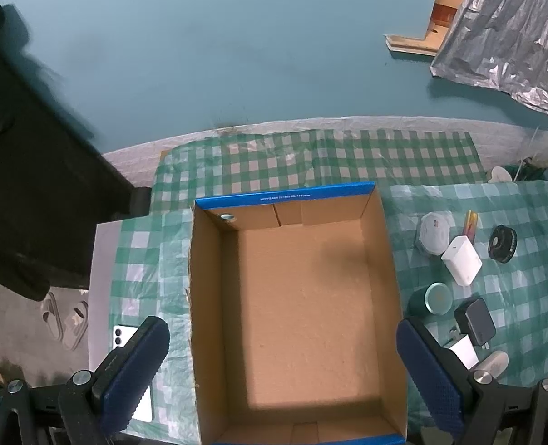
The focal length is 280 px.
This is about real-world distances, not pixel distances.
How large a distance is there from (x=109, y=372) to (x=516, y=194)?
622mm

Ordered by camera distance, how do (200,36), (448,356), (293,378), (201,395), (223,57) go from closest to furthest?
1. (448,356)
2. (201,395)
3. (293,378)
4. (200,36)
5. (223,57)

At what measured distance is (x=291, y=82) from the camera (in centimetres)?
70.3

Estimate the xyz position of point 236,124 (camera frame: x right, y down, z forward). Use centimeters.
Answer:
(-12.3, -32.1, 86.5)

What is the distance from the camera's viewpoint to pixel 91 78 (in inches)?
23.28

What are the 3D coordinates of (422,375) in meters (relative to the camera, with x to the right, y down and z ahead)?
(0.054, 0.055, 0.080)

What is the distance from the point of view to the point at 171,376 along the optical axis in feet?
1.17

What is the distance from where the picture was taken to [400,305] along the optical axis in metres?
0.26

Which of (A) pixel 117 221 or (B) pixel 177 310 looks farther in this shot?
(A) pixel 117 221

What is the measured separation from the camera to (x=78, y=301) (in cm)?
116.2

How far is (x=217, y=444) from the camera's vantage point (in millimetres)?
240

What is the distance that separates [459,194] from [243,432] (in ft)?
1.65

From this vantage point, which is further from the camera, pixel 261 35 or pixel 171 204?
pixel 171 204

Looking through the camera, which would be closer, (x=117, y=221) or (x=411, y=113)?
(x=117, y=221)

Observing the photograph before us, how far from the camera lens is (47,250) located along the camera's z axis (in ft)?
2.04

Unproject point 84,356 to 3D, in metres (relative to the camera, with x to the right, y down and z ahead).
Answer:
(-0.970, 0.660, 1.053)

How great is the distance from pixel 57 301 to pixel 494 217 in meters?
1.85

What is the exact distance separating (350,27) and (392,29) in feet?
0.35

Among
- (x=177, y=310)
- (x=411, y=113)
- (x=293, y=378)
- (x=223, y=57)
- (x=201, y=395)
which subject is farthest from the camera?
(x=411, y=113)

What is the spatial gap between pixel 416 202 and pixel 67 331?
1.62m

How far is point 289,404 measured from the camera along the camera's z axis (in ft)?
1.06

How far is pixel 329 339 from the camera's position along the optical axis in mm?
354

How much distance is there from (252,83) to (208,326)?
641mm
